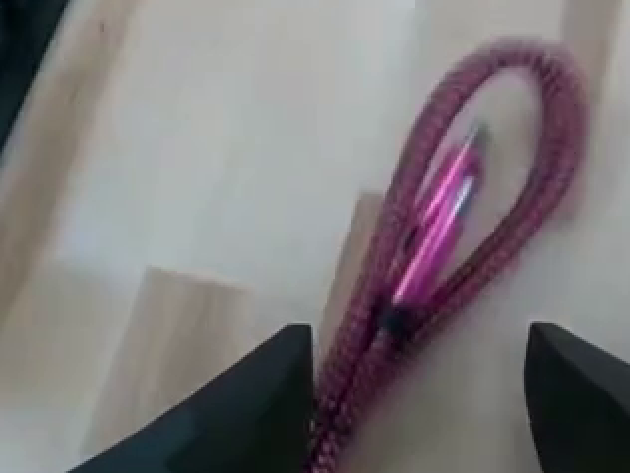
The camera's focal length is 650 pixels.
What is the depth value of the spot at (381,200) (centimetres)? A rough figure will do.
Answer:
14 cm
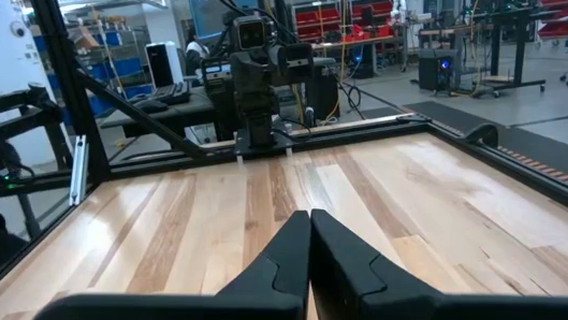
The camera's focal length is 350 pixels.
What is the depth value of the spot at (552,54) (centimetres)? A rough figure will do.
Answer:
465 cm
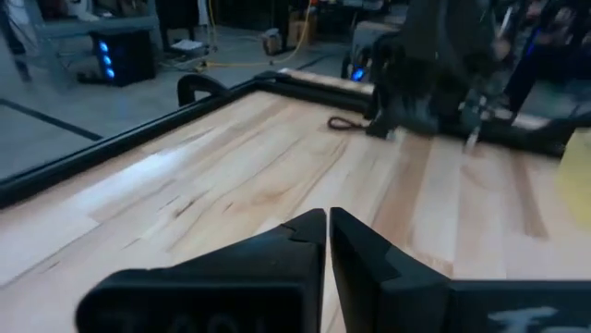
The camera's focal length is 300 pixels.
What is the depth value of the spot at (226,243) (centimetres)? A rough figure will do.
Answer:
28 cm
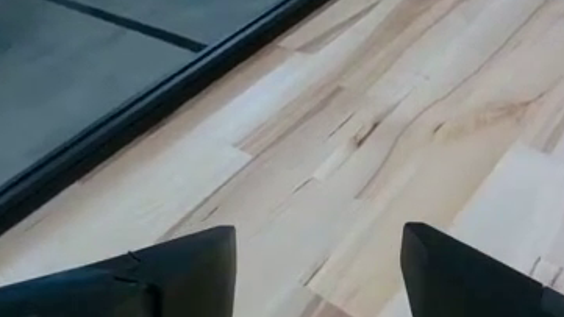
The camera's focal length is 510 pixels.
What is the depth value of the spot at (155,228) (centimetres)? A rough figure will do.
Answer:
31 cm
